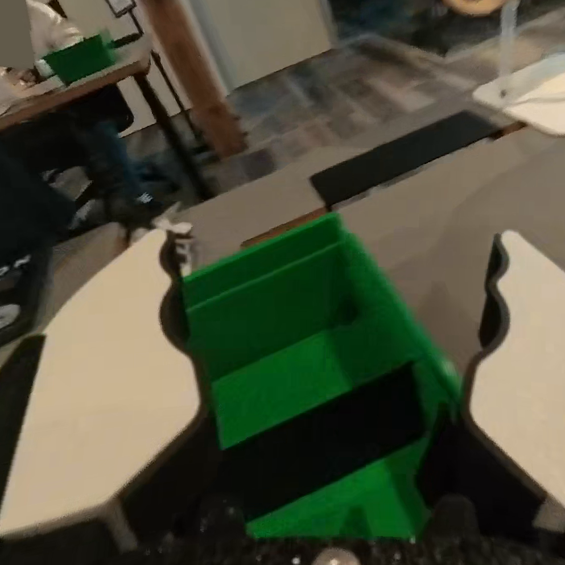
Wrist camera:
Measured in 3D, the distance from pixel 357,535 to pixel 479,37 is 10.7 feet.
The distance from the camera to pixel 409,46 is 10.1 feet.
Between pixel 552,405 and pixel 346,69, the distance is 11.5 feet.
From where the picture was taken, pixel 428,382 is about 0.8 feet away.
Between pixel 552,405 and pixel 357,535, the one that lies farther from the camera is pixel 357,535.
